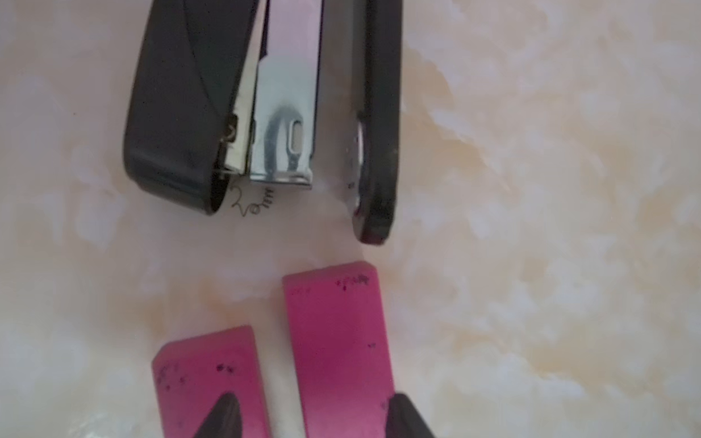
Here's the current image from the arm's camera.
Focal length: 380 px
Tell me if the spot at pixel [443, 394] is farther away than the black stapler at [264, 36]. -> Yes
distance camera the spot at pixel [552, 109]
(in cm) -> About 14.2 cm
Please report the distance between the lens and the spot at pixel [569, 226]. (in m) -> About 0.146 m
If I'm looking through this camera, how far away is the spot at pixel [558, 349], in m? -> About 0.147 m
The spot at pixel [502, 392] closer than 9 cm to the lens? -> No
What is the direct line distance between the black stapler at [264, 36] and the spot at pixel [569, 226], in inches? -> About 4.8 in
